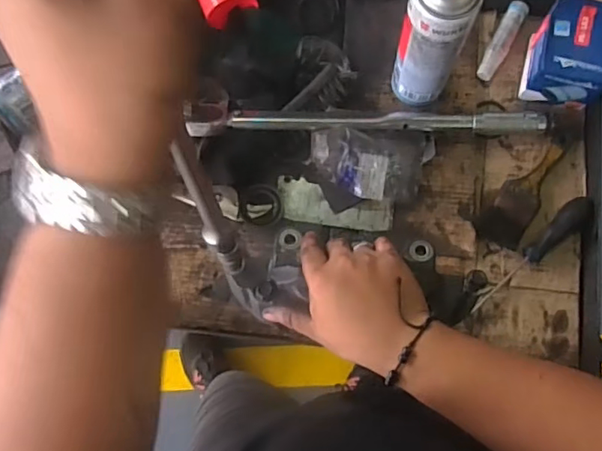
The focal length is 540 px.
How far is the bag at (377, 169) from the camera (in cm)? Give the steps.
Endpoints: (310, 145), (429, 155)
Real span ≈ 13.7 cm
Apparent span = √((429 - 310)² + (155 - 145)²) = 119 px
Depth = focal length · real span / apparent span = 540 · 13.7 / 119 = 62.2 cm
